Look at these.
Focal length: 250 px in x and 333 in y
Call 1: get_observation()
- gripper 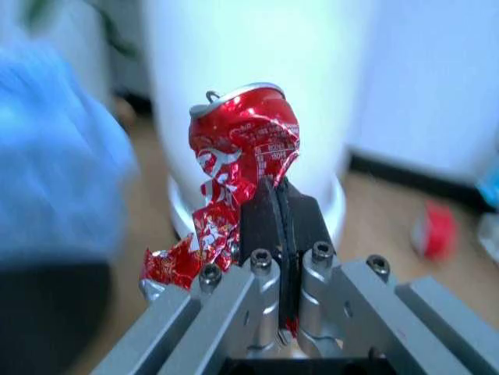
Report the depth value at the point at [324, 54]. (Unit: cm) 33.2
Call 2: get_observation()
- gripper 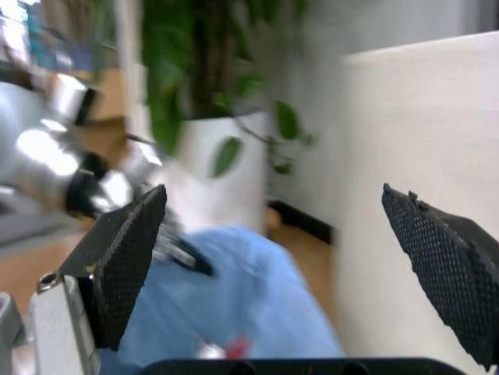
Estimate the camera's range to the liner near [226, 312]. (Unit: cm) 33.8
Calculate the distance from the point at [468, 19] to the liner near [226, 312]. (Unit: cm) 73.1
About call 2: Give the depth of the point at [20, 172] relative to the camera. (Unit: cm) 30.8
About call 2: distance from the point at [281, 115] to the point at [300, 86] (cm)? 49.7
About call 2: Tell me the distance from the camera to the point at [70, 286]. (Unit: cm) 6.7
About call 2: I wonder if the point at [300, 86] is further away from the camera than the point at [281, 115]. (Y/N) Y
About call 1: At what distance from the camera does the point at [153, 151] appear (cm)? 92.3
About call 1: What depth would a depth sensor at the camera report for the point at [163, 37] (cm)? 36.5
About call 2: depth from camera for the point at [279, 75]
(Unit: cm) 107.7
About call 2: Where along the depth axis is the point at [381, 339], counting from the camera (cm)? 28.5
